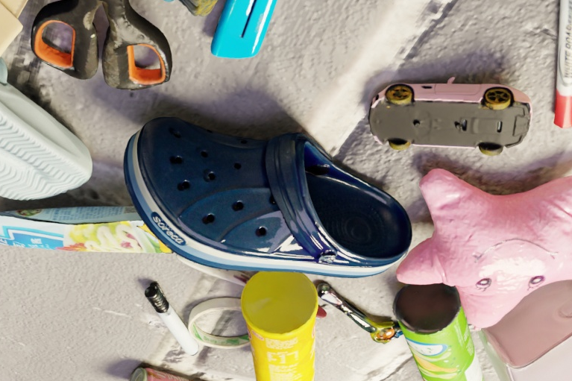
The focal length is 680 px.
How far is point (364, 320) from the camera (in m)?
0.73
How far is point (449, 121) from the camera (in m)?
0.51
